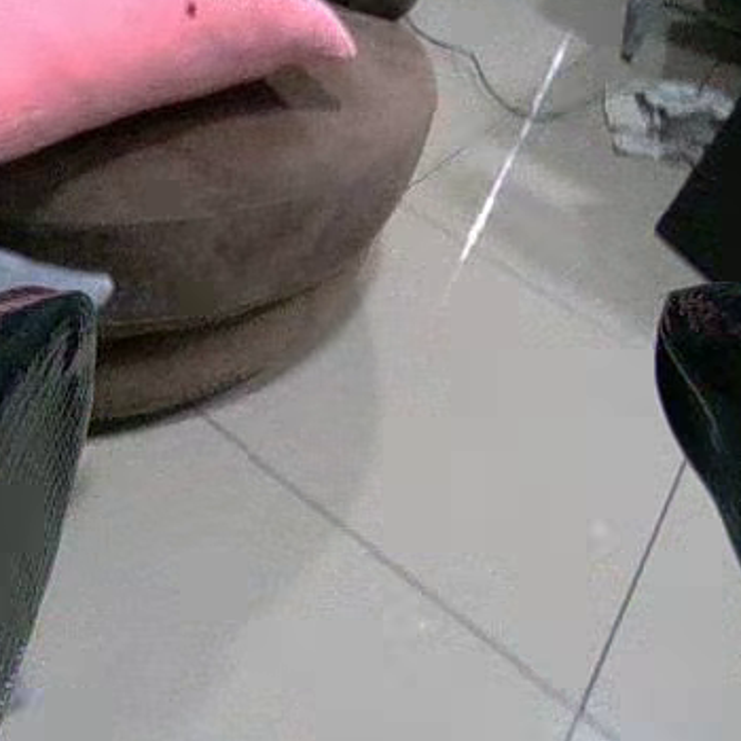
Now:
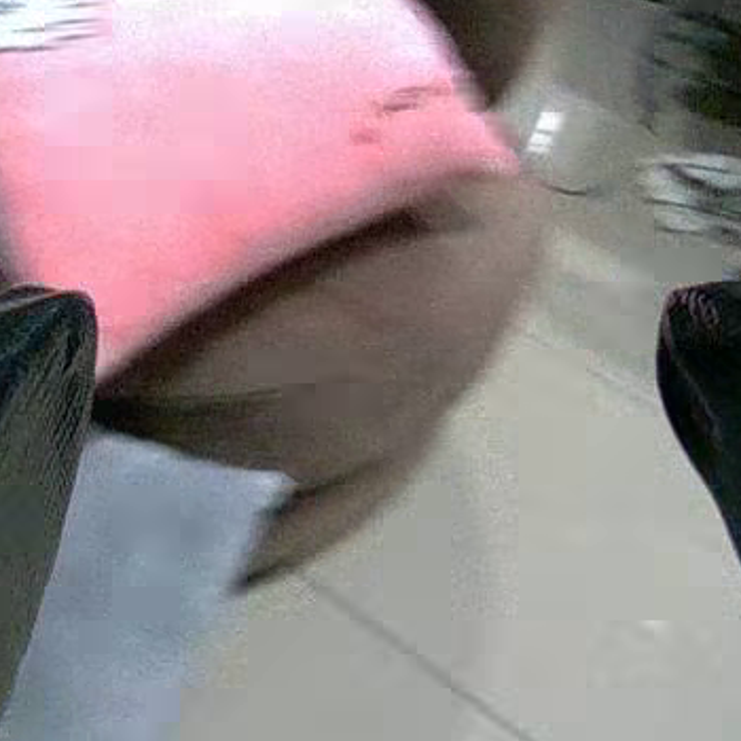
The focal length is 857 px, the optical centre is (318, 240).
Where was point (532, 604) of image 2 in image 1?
[409, 455]
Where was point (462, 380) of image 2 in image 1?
[329, 244]
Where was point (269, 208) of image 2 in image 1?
[100, 63]
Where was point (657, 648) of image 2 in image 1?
[518, 498]
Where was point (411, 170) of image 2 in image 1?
[245, 43]
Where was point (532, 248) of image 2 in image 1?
[400, 133]
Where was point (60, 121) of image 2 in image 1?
out of view
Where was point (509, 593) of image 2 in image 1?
[389, 445]
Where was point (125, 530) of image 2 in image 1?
out of view
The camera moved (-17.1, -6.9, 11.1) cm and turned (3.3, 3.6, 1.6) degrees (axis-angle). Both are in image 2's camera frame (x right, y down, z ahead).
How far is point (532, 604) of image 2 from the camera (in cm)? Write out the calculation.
Same point in image 1: (409, 455)
Lens distortion: small
Without the rotation = (409, 455) rotated by (-3.3, -3.6, -1.6) degrees = (363, 505)
Disparity in x = 363 - 532 = -169 px
Pixels from centre = 363 - 318 = 45 px
Depth = (focal length * move right - pixels from centre * move ahead) / disparity = (857 * (-17.1) - 45 * 11.1) / (-169) = (-14654.7 - 499.5) / (-169) = -15154.2 / (-169) = 89.7 cm
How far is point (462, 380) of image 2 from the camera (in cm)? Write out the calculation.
Same point in image 1: (329, 244)
Lens distortion: small
Without the rotation = (329, 244) rotated by (-3.3, -3.6, -1.6) degrees = (276, 294)
Disparity in x = 276 - 462 = -186 px
Pixels from centre = 276 - 318 = -42 px
Depth = (focal length * move right - pixels from centre * move ahead) / disparity = (857 * (-17.1) - (-42) * 11.1) / (-186) = (-14654.7 - (-466.2)) / (-186) = -14188.5 / (-186) = 76.3 cm
